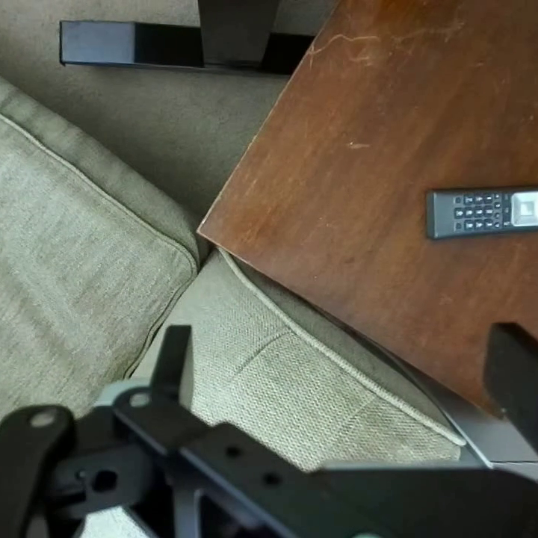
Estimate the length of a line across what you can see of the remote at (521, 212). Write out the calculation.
Actual size ≈ 4.5 cm
Opposite edges: (520, 187), (522, 231)
Size in pixels = sqrt((522 - 520)^2 + (231 - 187)^2) = 44 px
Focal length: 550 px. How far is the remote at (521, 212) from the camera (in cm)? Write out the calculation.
Depth = focal length * actual size / size in pixels = 550 * 4.5 / 44 = 56.2 cm
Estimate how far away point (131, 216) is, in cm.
71.0
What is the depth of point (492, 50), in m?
0.562
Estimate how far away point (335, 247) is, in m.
0.579
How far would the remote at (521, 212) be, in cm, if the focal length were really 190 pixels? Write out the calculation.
Depth = focal length * actual size / size in pixels = 190 * 4.5 / 44 = 19.4 cm
